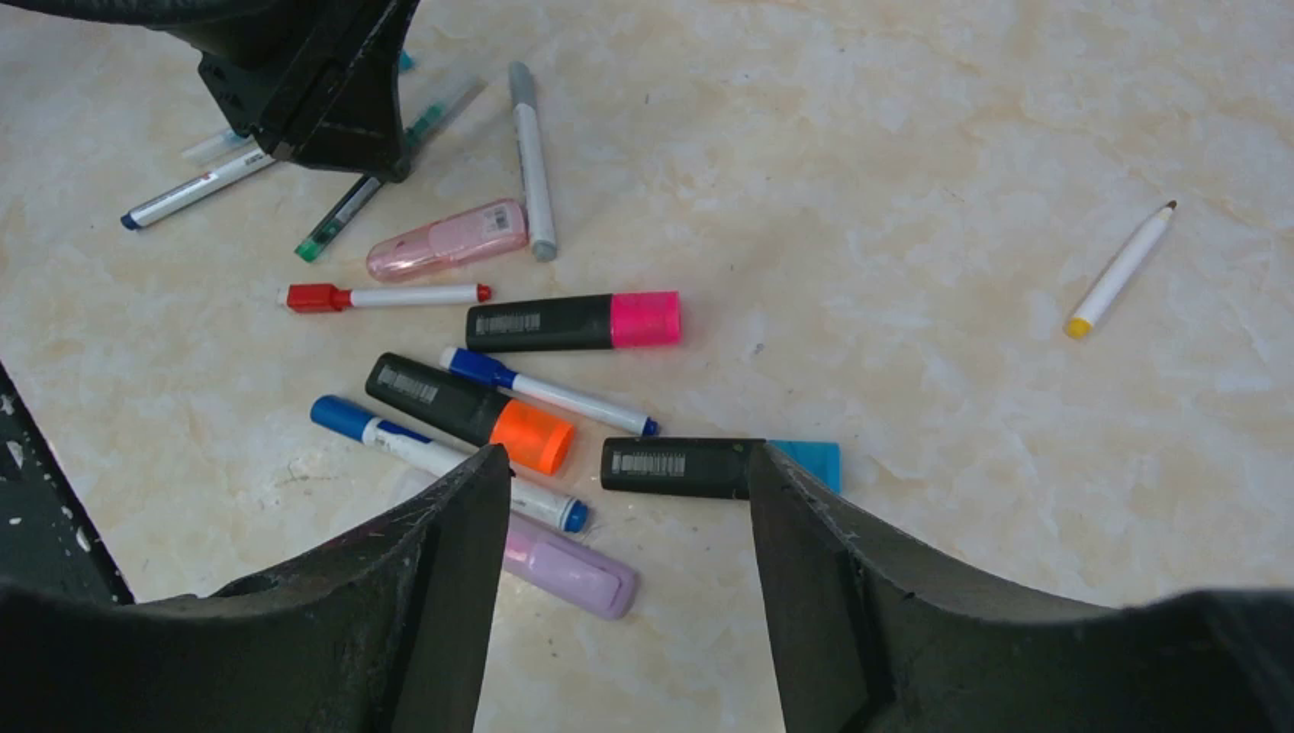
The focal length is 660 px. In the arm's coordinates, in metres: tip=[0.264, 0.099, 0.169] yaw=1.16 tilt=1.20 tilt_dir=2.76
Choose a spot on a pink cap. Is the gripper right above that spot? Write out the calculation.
Pink cap: pixel (644, 312)
Spot straight below the gripper: (663, 529)
Offset right in the image ≈ -0.007 m
Offset up in the image ≈ 0.098 m
Image right, in the arm's axes = (cos(yaw), sin(yaw)) = (cos(1.16), sin(1.16)) = (0.399, 0.917)
Image up, in the arm's axes = (-sin(yaw), cos(yaw)) = (-0.917, 0.399)
Move = offset right × image right + offset up × image up = -0.007 × (0.399, 0.917) + 0.098 × (-0.917, 0.399) = (-0.093, 0.033) m
Target = tip + move = (0.264, 0.099) + (-0.093, 0.033) = (0.171, 0.132) m
Length of the move = √((-0.093)² + 0.033²) = 0.099 m
Lined up (within 0.02 m)? 0.099 ≥ 0.02, so no
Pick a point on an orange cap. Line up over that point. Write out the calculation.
Orange cap: pixel (531, 434)
Spot straight below the gripper: (663, 529)
Offset right in the image ≈ -0.058 m
Offset up in the image ≈ 0.041 m
Image right, in the arm's axes = (cos(yaw), sin(yaw)) = (cos(1.16), sin(1.16)) = (0.399, 0.917)
Image up, in the arm's axes = (-sin(yaw), cos(yaw)) = (-0.917, 0.399)
Move = offset right × image right + offset up × image up = -0.058 × (0.399, 0.917) + 0.041 × (-0.917, 0.399) = (-0.061, -0.037) m
Target = tip + move = (0.264, 0.099) + (-0.061, -0.037) = (0.203, 0.062) m
Length of the move = √((-0.061)² + (-0.037)²) = 0.071 m
Lined up to begin with (within 0.02 m)? 0.071 ≥ 0.02, so no
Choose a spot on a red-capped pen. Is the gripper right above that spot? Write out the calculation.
Red-capped pen: pixel (312, 298)
Spot straight below the gripper: (663, 529)
Offset right in the image ≈ -0.178 m
Offset up in the image ≈ 0.116 m
Image right, in the arm's axes = (cos(yaw), sin(yaw)) = (cos(1.16), sin(1.16)) = (0.399, 0.917)
Image up, in the arm's axes = (-sin(yaw), cos(yaw)) = (-0.917, 0.399)
Move = offset right × image right + offset up × image up = -0.178 × (0.399, 0.917) + 0.116 × (-0.917, 0.399) = (-0.177, -0.117) m
Target = tip + move = (0.264, 0.099) + (-0.177, -0.117) = (0.087, -0.018) m
Length of the move = √((-0.177)² + (-0.117)²) = 0.212 m
Lined up (within 0.02 m)? 0.212 ≥ 0.02, so no
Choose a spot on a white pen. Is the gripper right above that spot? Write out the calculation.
White pen: pixel (1139, 248)
Spot straight below the gripper: (663, 529)
Offset right in the image ≈ 0.227 m
Offset up in the image ≈ 0.126 m
Image right, in the arm's axes = (cos(yaw), sin(yaw)) = (cos(1.16), sin(1.16)) = (0.399, 0.917)
Image up, in the arm's axes = (-sin(yaw), cos(yaw)) = (-0.917, 0.399)
Move = offset right × image right + offset up × image up = 0.227 × (0.399, 0.917) + 0.126 × (-0.917, 0.399) = (-0.025, 0.258) m
Target = tip + move = (0.264, 0.099) + (-0.025, 0.258) = (0.239, 0.357) m
Length of the move = √((-0.025)² + 0.258²) = 0.259 m
Lined up (within 0.02 m)? 0.259 ≥ 0.02, so no
